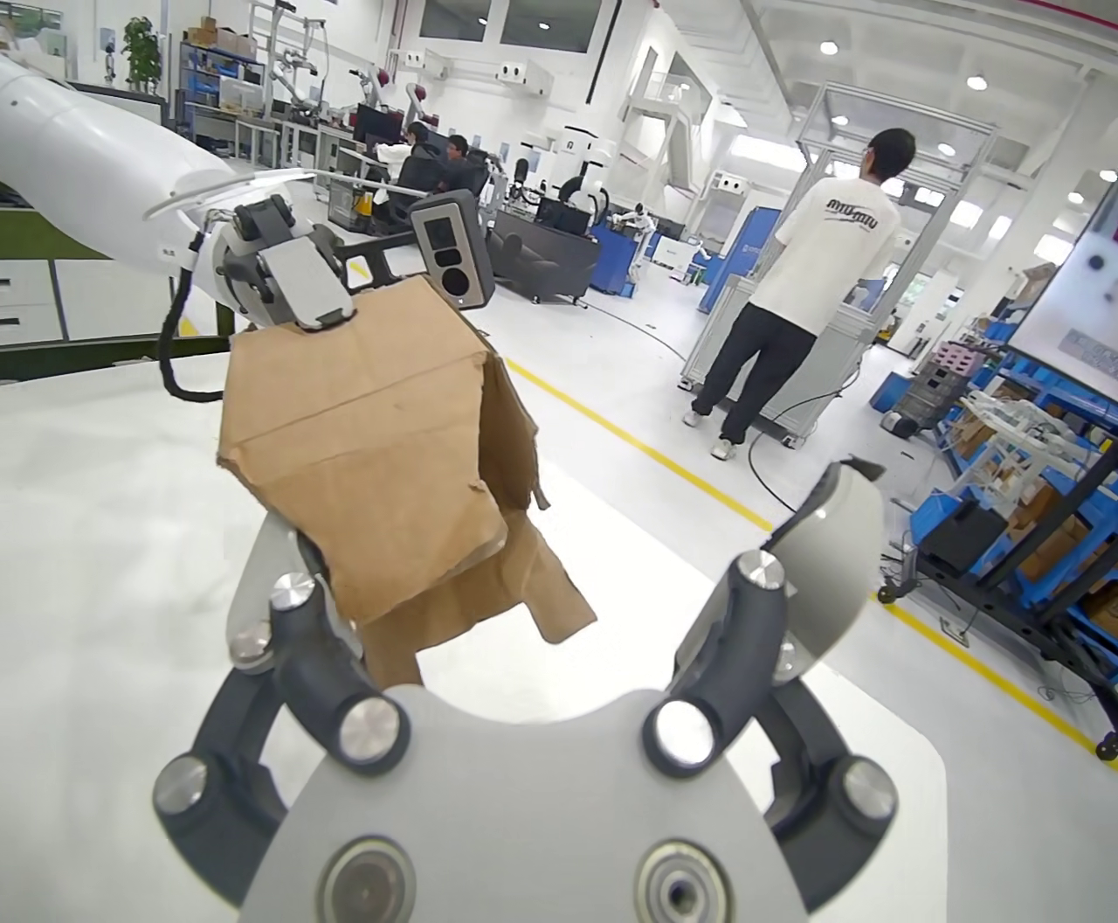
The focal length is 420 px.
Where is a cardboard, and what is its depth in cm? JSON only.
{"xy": [386, 433], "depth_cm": 11.4}
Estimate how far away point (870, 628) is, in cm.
155.9
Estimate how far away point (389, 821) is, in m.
0.050
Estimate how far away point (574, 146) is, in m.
4.250
